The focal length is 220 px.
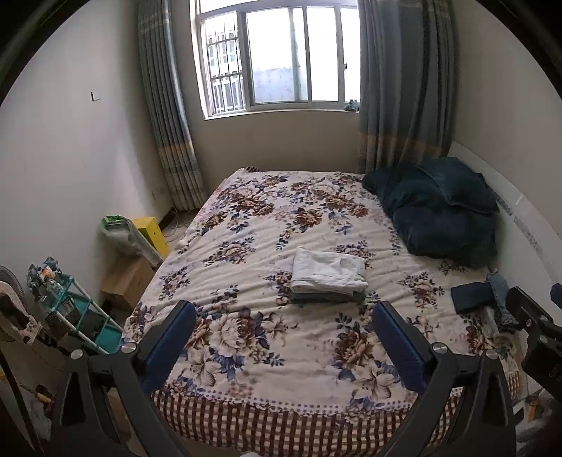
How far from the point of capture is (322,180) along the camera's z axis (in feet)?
5.046

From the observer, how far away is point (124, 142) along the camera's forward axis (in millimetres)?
1357

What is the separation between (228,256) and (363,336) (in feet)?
2.280

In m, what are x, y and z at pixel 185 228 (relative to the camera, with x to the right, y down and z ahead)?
(-0.995, -0.097, 2.038)

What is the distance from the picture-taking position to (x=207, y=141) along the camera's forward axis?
1844 millimetres

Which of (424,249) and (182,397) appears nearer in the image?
(182,397)

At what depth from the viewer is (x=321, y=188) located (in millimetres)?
1445

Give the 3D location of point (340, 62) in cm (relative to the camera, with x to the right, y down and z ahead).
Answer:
(47.9, -146.1, 130.1)

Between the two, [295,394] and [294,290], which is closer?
[295,394]

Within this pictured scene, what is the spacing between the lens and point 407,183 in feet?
3.514

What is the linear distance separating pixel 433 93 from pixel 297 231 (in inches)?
62.13

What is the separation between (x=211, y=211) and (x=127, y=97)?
139.7 centimetres

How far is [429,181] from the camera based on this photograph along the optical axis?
1029 millimetres

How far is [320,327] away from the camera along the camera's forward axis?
71.0 cm

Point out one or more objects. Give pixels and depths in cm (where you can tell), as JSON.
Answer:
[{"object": "teal rack", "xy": [70, 309]}, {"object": "floral bed", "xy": [253, 225], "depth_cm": 118.6}, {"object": "cardboard box", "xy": [126, 278], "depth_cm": 126.8}, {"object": "yellow box", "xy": [151, 232], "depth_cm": 155.7}]

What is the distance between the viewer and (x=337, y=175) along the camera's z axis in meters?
1.571

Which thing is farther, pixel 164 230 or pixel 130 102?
pixel 164 230

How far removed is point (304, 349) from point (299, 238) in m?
0.575
